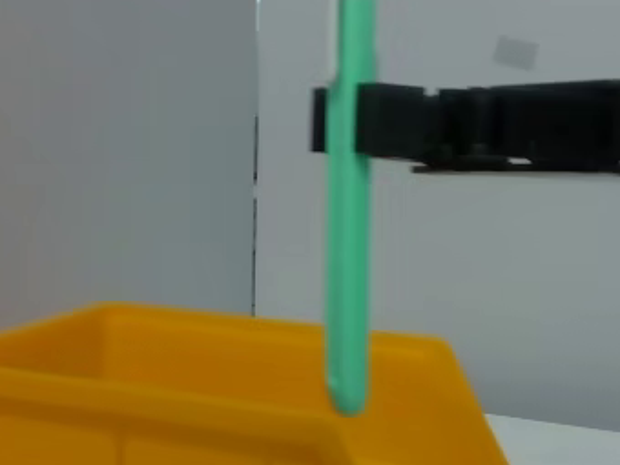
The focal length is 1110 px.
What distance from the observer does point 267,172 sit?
887mm

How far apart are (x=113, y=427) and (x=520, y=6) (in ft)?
1.731

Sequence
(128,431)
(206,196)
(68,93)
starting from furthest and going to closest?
(206,196), (68,93), (128,431)

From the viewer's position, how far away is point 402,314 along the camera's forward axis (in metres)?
0.878

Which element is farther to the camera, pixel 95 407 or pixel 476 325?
pixel 476 325

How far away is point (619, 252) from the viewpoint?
83.3 centimetres

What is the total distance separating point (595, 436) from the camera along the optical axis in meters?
0.749

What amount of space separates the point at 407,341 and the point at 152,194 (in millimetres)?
295

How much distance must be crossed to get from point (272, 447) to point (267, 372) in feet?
0.452

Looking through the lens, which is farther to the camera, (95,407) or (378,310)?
(378,310)

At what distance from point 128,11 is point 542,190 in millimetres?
336

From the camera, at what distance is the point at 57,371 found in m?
0.516

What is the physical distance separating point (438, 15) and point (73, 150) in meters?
0.317

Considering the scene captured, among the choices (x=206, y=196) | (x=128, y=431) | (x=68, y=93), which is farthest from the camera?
(x=206, y=196)

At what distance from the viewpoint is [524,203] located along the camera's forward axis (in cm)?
84.3

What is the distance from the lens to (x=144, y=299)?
73.8 cm

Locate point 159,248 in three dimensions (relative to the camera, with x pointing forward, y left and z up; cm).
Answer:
(75.2, 10.2, -1.1)

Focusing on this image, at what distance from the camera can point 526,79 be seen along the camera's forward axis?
0.848 m

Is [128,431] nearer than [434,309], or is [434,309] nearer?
[128,431]

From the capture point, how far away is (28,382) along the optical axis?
1.371 feet

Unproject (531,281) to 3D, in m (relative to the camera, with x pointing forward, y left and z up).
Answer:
(0.851, -0.169, -0.038)

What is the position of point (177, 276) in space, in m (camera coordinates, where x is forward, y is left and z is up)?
(0.778, 0.093, -0.031)

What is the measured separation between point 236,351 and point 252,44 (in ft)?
1.294
